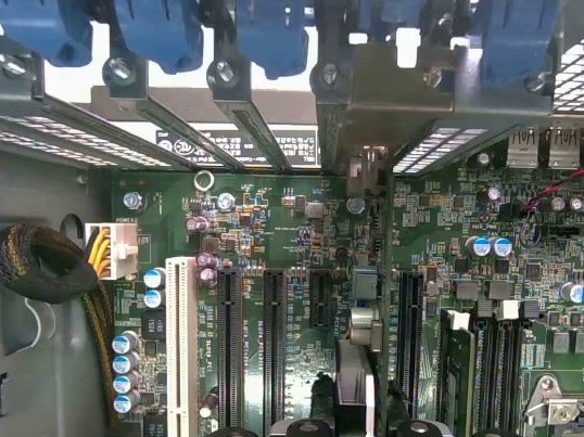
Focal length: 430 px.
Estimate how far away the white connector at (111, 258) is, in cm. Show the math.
True size ≈ 2.3 cm
Edge pixels: (111, 223), (111, 280)
Size in the image = 280 - 223 = 57 px
Distance = focal length × true size / size in the image = 430 × 2.3 / 57 = 17.4 cm
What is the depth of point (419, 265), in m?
0.20
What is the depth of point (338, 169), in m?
0.18
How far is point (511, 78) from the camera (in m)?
0.08
